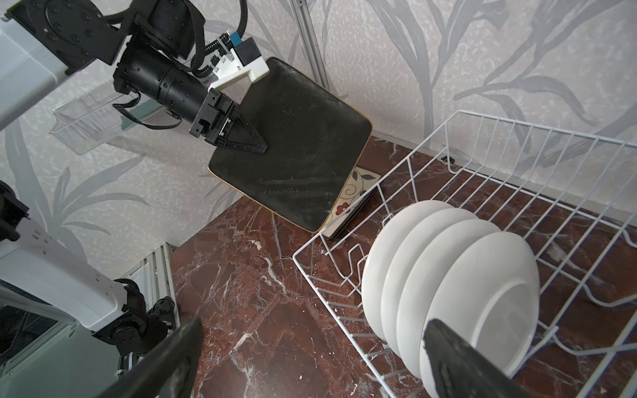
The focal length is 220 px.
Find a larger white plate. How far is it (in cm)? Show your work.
Pixel: (439, 256)
Edges: (400, 352), (472, 219)
Span in the image = √((472 - 400)² + (352 - 219)²) = 151 px
Physical span ≈ 16.1 cm
Distance = focal length · physical span / span in the image = 220 · 16.1 / 151 = 23.5 cm
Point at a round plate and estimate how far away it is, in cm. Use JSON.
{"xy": [410, 216], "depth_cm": 27.6}
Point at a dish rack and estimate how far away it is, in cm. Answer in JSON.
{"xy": [542, 180], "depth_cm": 44.1}
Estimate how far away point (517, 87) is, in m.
0.393
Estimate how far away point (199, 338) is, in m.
0.092
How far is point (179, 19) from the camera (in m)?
0.287
